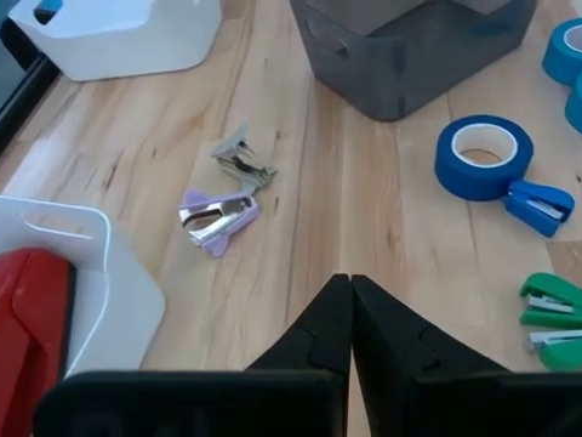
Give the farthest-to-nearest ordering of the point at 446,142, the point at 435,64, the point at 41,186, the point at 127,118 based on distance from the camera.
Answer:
the point at 127,118 > the point at 41,186 > the point at 435,64 > the point at 446,142

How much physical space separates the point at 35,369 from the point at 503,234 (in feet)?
0.99

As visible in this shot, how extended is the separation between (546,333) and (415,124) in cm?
18.9

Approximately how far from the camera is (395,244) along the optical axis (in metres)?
0.26

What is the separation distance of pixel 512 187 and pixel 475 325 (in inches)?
3.71

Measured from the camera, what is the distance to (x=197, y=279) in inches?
10.97

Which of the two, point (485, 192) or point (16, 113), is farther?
point (16, 113)

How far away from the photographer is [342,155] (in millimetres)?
317

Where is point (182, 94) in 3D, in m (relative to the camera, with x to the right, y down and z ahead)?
(-0.113, -0.130, 0.418)

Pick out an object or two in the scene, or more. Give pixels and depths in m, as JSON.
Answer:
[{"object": "small blue stapler", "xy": [537, 206], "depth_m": 0.236}]

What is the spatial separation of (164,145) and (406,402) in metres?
0.36

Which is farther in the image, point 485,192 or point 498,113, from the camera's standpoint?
point 498,113

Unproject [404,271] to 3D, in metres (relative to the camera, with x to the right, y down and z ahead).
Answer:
(0.073, 0.034, 0.247)

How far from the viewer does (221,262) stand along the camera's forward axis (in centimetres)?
28.3

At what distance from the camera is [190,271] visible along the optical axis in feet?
0.93

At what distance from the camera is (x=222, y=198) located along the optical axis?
0.30m

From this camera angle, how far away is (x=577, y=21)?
0.31 meters

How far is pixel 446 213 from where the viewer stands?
0.27m
